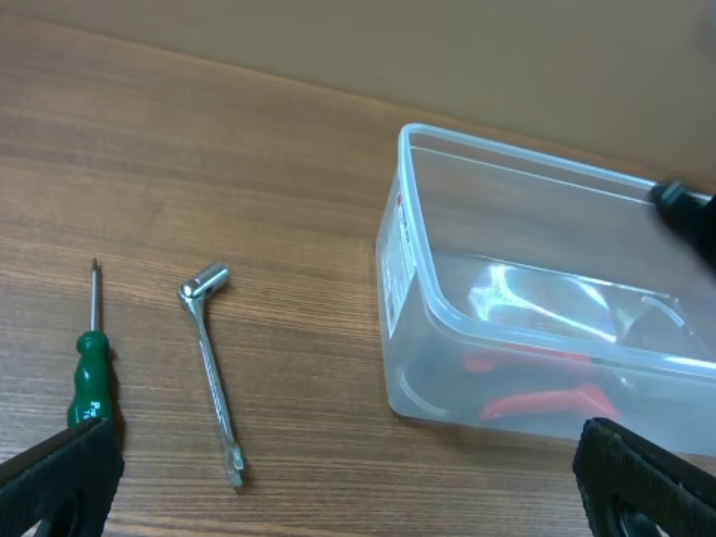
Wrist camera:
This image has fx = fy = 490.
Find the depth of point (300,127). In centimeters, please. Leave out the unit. 50.0
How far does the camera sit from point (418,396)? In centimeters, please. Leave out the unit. 26.7
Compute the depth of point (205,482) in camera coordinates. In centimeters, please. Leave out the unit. 22.6
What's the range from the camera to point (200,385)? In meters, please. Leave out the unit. 0.261
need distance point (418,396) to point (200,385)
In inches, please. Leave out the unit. 4.7
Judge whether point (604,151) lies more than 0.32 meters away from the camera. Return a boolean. True
